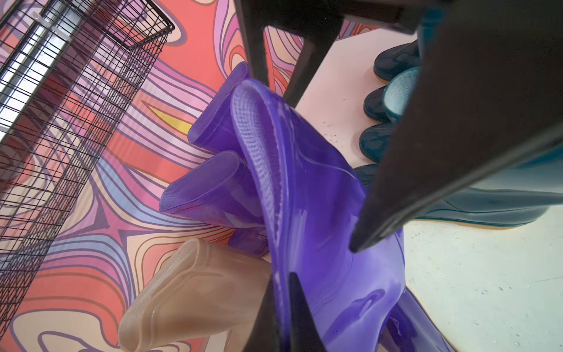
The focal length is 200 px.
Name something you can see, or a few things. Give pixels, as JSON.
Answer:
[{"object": "purple boot", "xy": [310, 189]}]

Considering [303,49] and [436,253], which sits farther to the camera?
[436,253]

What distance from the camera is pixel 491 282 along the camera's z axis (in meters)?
0.268

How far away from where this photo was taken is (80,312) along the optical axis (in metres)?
0.341

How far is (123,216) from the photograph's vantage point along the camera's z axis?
0.373m

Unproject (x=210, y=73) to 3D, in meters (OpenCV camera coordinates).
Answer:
(-0.171, -0.221, 0.466)

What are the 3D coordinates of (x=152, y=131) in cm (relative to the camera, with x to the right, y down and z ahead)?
(-26.0, -7.8, 39.5)

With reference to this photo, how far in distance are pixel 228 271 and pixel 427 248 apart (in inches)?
12.25

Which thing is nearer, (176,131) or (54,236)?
(54,236)

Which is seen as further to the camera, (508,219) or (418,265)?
(418,265)

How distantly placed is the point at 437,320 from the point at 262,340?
35.8 cm

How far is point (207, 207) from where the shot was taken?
26.8 centimetres

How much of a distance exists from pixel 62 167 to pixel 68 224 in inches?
3.42

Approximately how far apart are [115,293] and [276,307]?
0.472 m

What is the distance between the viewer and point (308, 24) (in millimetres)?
113

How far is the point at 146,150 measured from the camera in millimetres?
390

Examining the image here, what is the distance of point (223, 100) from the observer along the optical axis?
0.309 metres

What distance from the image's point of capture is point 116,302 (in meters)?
0.377
